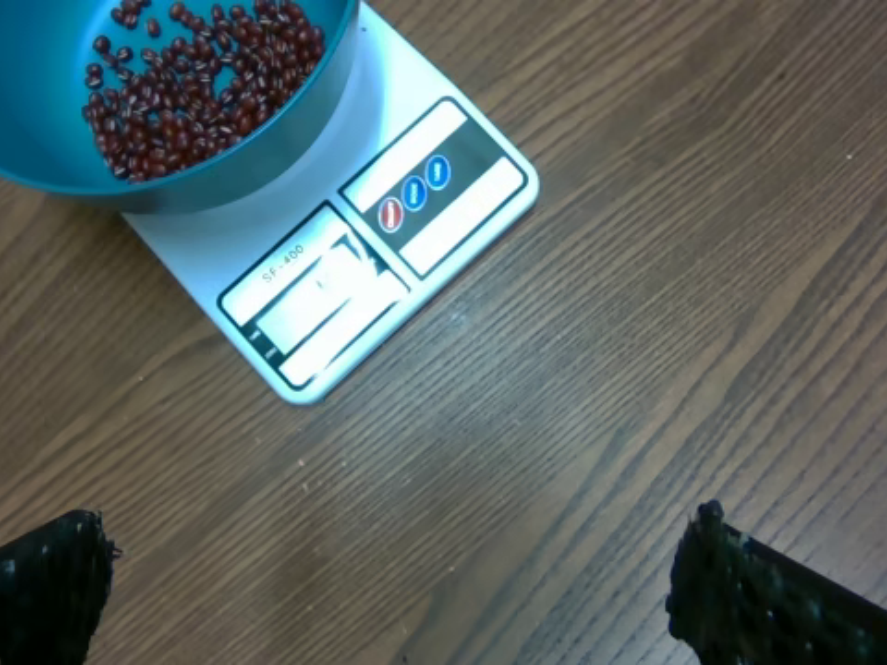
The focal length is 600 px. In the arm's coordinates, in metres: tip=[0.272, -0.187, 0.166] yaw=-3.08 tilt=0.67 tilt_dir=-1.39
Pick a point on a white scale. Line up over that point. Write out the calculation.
White scale: pixel (311, 265)
Spot straight below the gripper: (434, 491)
Gap right in the image ≈ -0.053 m
Gap up in the image ≈ 0.097 m
Image right, in the arm's axes = (cos(yaw), sin(yaw)) = (cos(-3.08), sin(-3.08)) = (-0.998, -0.062)
Image up, in the arm's axes = (-sin(yaw), cos(yaw)) = (0.062, -0.998)
Move = gap right × image right + gap up × image up = -0.053 × (-0.998, -0.062) + 0.097 × (0.062, -0.998) = (0.059, -0.094) m
Target = tip + move = (0.272, -0.187) + (0.059, -0.094) = (0.331, -0.281) m
Length of the move = √(0.059² + (-0.094)²) = 0.111 m
Lined up before moving (within 0.02 m)? 0.111 ≥ 0.02, so no
